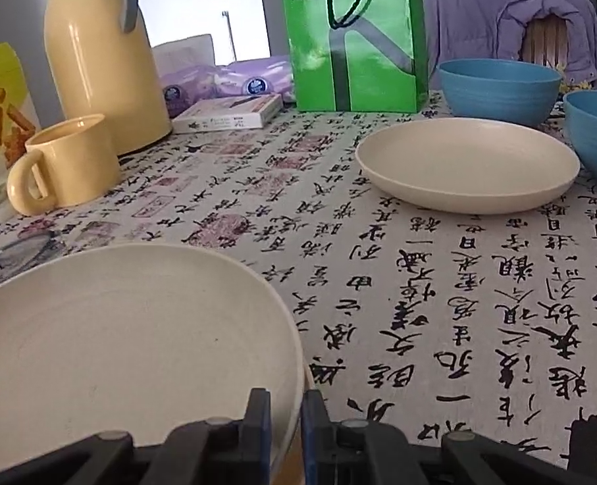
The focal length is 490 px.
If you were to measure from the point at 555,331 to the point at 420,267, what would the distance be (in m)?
0.097

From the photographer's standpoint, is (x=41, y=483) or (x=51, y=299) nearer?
(x=41, y=483)

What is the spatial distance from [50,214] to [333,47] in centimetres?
40.7

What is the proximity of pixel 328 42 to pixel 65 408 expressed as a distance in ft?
1.842

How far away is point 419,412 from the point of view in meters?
0.204

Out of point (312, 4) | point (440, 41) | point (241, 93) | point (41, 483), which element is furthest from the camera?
point (440, 41)

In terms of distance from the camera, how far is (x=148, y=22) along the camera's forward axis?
2919mm

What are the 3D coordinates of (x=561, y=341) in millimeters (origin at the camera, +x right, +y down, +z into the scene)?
(140, 49, 229)

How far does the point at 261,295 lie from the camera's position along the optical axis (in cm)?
18.7

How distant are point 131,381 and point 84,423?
0.028m

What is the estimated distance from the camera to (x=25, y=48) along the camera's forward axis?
3.333 metres

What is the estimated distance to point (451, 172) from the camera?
1.417ft

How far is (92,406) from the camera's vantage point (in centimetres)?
18.8

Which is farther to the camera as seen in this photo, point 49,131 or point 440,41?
point 440,41

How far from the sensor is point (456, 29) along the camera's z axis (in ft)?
3.654

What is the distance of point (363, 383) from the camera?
0.741 ft

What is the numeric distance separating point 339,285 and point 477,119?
0.939 feet

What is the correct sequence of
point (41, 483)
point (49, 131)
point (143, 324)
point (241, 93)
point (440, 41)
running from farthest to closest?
point (440, 41) > point (241, 93) > point (49, 131) > point (143, 324) > point (41, 483)

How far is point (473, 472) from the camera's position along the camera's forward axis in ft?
0.232

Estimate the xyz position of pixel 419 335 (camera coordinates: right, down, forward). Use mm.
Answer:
(64, 49, 250)

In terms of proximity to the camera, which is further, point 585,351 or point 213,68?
point 213,68

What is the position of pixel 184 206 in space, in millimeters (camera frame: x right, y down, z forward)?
(-102, -33, 433)

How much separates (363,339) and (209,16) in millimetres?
2985
